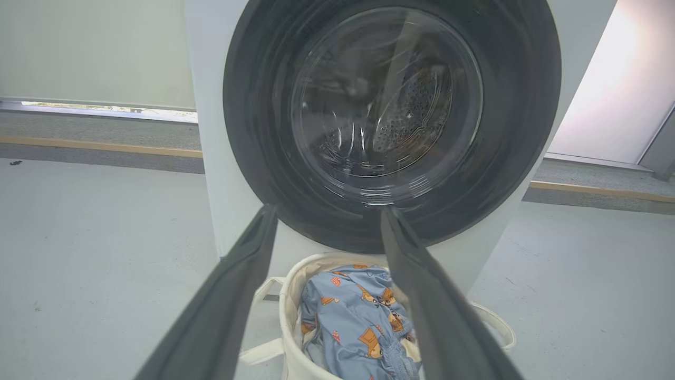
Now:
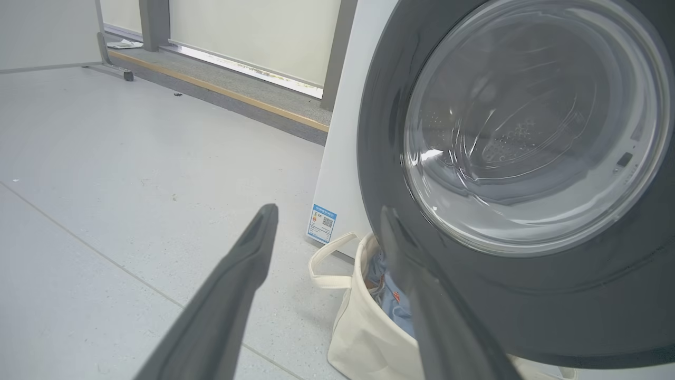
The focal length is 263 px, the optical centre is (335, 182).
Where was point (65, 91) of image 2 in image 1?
out of view
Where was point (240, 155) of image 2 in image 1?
[117, 217]
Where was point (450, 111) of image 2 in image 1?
[333, 113]
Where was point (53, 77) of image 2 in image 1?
out of view
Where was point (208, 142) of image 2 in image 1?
[69, 214]
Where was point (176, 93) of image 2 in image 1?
[13, 161]
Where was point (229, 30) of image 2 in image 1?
[64, 69]
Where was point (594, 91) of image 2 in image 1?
[455, 70]
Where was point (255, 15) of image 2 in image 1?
[92, 46]
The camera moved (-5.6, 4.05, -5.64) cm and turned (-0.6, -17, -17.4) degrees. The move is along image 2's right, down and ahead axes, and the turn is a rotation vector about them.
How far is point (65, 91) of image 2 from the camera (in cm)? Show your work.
Match in image 1: out of view, so can't triangulate
Estimated depth: about 123.7 cm
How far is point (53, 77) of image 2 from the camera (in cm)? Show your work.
Match in image 1: out of view, so can't triangulate
Estimated depth: about 134.5 cm
